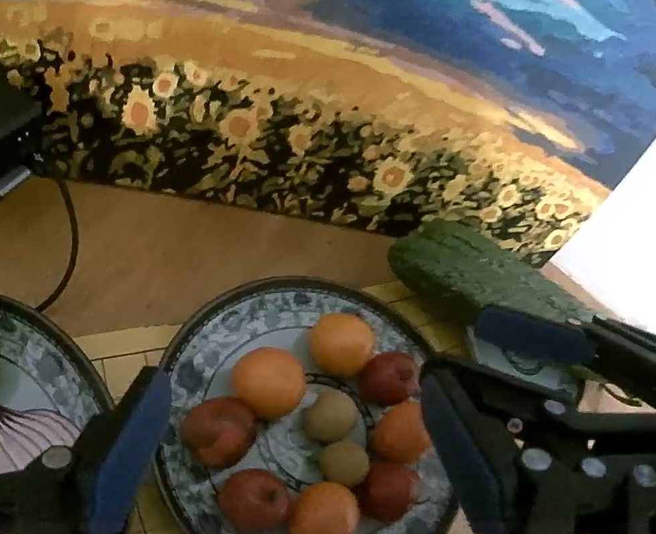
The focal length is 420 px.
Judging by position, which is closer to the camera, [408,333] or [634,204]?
[408,333]

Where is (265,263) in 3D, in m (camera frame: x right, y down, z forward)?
(-0.041, -0.002, 0.273)

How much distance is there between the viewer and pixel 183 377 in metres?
0.188

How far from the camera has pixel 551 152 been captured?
280 millimetres

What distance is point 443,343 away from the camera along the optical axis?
285 mm

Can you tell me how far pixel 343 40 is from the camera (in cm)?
20.3

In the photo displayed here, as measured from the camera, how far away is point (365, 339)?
21.9cm

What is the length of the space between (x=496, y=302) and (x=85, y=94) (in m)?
0.289

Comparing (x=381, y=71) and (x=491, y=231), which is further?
(x=491, y=231)

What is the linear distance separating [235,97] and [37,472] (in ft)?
0.710

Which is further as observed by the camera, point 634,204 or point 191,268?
point 634,204

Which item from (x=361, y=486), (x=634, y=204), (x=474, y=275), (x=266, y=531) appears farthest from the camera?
(x=634, y=204)

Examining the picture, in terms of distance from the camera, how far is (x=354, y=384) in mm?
230

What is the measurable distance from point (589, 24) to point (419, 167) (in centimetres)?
16.4

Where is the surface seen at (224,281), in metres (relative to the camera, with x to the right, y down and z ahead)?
(-0.065, 0.009, 0.252)

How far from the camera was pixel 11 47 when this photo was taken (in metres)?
0.162

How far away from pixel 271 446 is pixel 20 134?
211mm

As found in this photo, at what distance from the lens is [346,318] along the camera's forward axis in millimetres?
221

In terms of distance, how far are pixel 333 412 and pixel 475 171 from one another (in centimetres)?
20.2

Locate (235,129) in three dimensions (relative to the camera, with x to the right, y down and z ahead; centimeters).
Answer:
(-5.6, -8.5, 24.1)

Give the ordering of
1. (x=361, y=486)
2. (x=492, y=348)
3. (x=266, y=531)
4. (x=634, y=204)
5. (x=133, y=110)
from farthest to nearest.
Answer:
(x=634, y=204), (x=492, y=348), (x=133, y=110), (x=361, y=486), (x=266, y=531)

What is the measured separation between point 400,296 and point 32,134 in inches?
10.29

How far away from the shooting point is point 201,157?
254 mm
